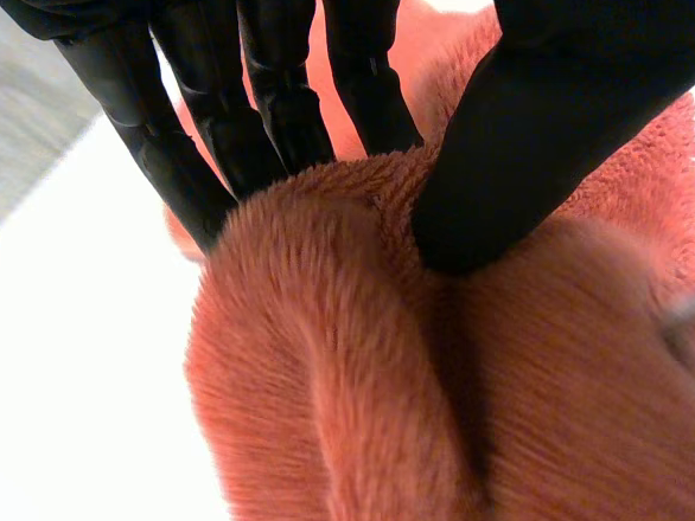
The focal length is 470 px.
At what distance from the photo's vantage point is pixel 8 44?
57.0cm

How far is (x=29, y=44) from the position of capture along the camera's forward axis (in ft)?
1.92

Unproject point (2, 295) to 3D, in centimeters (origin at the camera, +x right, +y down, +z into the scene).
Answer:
(-36.4, 3.7, 48.3)

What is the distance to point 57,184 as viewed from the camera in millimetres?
582

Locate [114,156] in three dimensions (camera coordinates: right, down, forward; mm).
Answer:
(-290, -129, 577)

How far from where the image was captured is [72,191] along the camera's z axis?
1.829 feet

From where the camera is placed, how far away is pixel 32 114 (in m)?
0.60

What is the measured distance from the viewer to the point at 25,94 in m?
0.59

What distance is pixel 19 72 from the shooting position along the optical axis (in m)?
0.58

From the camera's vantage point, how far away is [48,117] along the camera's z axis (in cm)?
61.1

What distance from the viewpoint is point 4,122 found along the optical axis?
0.58 m

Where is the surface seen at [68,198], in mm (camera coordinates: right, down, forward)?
(-333, -74, 550)
